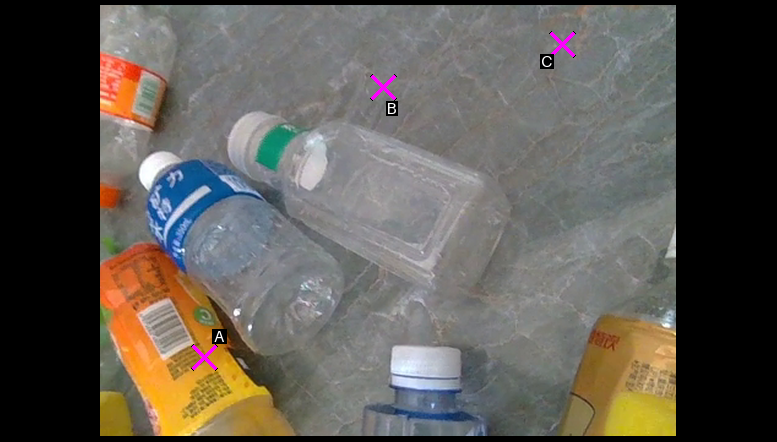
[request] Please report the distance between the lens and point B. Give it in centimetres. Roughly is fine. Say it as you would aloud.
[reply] thirty centimetres
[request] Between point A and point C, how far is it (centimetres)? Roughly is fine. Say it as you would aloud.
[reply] twenty-five centimetres
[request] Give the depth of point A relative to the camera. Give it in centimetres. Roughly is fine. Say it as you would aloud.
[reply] twenty-five centimetres
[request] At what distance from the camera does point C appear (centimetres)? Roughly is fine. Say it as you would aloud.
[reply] twenty-six centimetres
